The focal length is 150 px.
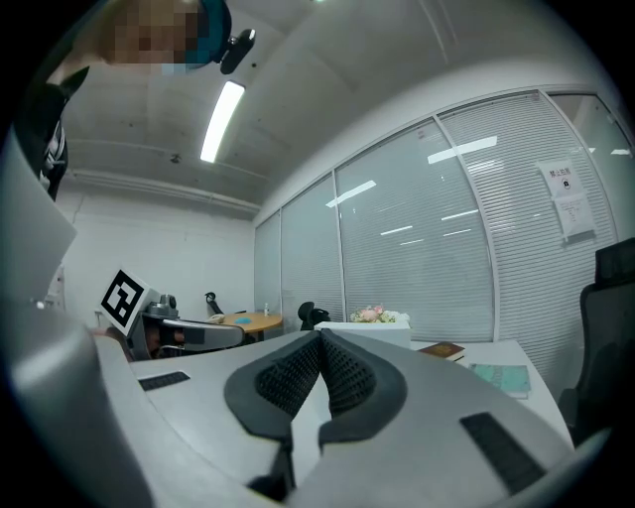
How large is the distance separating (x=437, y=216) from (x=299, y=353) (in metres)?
1.168

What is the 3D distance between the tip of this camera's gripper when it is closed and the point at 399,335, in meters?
0.312

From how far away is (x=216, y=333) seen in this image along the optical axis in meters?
0.139

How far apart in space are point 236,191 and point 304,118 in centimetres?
208.2

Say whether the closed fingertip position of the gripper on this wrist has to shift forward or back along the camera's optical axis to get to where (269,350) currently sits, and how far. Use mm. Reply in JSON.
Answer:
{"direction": "back", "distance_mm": 35}

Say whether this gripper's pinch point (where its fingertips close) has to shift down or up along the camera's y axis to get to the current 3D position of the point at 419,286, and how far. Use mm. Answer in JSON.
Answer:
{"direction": "down", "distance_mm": 168}

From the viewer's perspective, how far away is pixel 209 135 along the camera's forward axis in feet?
4.244

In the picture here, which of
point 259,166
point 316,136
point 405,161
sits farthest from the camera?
point 259,166

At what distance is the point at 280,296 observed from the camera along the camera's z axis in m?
2.154

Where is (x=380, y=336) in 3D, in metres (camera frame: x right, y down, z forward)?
(0.147, 0.198, 0.317)

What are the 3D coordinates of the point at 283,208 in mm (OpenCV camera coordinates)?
(-586, -742, 2368)

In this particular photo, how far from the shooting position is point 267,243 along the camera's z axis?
2657mm

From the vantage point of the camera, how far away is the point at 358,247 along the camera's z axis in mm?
1292

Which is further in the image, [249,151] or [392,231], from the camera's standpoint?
[249,151]

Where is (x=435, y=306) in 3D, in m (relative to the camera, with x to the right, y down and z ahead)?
(0.761, 0.342, 0.811)

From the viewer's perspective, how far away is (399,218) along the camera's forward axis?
1.049m

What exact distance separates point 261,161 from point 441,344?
3805mm

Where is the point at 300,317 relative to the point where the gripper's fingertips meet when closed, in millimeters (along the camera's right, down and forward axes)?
(-145, 456, 1045)

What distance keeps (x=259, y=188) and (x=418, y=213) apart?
3480 millimetres

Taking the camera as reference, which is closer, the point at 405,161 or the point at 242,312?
the point at 405,161

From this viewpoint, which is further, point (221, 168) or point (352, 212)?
point (221, 168)

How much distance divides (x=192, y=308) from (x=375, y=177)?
11.266ft

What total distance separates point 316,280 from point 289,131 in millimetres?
2587

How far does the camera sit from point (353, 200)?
137.7 cm

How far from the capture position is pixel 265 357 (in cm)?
6.3

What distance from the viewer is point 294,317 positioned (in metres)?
1.871

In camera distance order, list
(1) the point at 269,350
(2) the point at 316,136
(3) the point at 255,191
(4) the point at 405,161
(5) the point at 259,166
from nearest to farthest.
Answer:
(1) the point at 269,350, (4) the point at 405,161, (2) the point at 316,136, (5) the point at 259,166, (3) the point at 255,191
